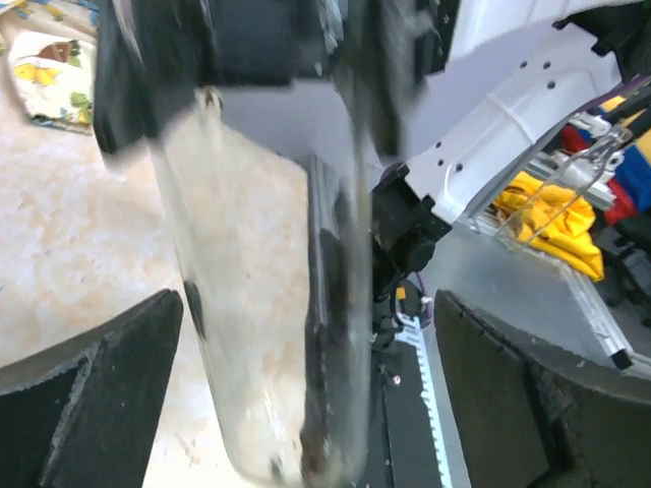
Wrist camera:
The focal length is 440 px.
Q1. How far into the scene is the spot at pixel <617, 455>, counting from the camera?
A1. Roughly 2.5 in.

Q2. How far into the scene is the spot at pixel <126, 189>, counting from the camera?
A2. Roughly 18.6 in.

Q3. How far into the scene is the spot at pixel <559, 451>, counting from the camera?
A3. Roughly 3.1 in.

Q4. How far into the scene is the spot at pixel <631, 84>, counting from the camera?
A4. Roughly 15.0 in.

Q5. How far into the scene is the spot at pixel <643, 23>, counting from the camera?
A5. Roughly 13.6 in.

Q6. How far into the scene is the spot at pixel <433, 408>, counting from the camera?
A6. Roughly 18.2 in.

